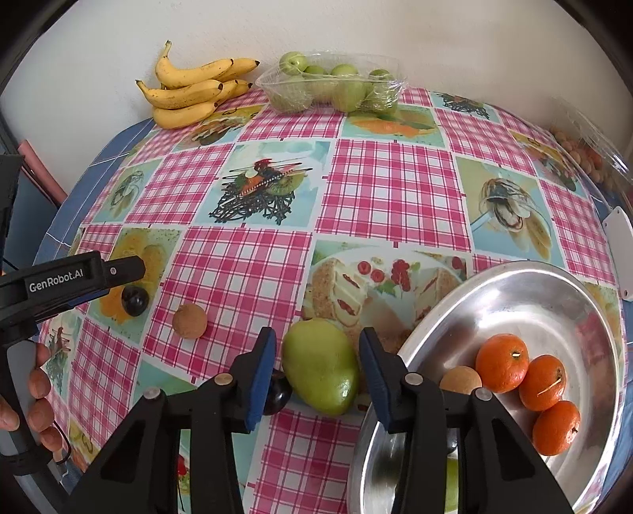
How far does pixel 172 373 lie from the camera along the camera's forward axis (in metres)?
0.146

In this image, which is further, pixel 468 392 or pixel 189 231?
pixel 189 231

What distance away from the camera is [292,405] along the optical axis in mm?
131

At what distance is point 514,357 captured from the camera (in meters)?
0.095

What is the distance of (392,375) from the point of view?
80 mm

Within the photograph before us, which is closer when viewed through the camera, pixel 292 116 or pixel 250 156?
pixel 250 156

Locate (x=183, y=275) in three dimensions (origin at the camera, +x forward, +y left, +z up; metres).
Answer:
(0.183, 0.111, -0.003)

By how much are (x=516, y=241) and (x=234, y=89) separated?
17.89 inches

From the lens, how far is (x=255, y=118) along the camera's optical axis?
283mm

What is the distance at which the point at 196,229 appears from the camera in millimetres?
203

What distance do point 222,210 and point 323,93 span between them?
182 mm

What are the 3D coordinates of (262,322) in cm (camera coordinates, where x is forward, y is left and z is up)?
(15.7, 3.6, -3.4)

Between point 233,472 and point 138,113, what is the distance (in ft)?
2.426

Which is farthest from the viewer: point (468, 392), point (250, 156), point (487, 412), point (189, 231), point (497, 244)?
point (250, 156)

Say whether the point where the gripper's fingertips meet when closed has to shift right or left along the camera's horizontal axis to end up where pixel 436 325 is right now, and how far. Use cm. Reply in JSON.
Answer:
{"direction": "right", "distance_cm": 6.0}

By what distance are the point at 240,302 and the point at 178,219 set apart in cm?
12.4

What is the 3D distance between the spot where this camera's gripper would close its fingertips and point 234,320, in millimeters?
65

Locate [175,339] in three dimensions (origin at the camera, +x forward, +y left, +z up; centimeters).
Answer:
(15.8, 10.7, -5.2)

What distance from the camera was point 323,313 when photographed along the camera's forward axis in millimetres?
154

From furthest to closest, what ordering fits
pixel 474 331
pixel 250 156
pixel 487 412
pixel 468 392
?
1. pixel 250 156
2. pixel 474 331
3. pixel 468 392
4. pixel 487 412

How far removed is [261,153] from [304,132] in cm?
5.5

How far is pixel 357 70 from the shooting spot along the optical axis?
0.267m

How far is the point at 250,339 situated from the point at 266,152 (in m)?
0.193

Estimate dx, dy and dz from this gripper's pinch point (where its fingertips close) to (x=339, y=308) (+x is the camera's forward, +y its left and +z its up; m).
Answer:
(0.025, -0.014, 0.013)

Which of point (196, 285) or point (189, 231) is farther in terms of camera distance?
point (189, 231)

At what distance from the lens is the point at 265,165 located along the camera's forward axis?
0.227 metres

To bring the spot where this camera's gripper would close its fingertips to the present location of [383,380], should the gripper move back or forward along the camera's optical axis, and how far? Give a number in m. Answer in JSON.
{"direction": "back", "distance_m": 0.052}
